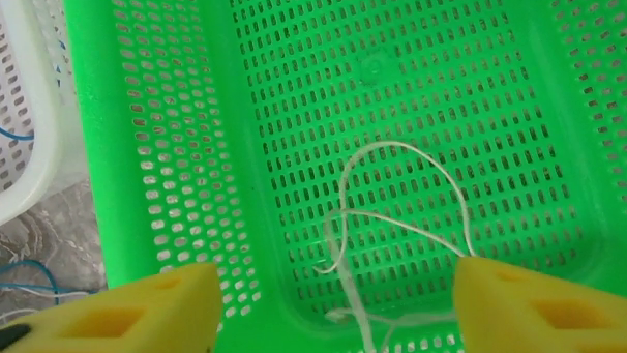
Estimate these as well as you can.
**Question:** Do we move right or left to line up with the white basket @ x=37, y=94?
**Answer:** left

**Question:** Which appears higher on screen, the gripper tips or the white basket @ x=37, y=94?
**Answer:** the white basket @ x=37, y=94

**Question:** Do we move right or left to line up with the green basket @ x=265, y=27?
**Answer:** left

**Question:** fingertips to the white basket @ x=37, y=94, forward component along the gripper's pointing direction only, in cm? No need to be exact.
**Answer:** 10 centimetres

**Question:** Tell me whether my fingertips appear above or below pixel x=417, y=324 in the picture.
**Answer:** above

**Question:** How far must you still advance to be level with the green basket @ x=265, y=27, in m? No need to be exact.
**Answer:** 0.21 metres

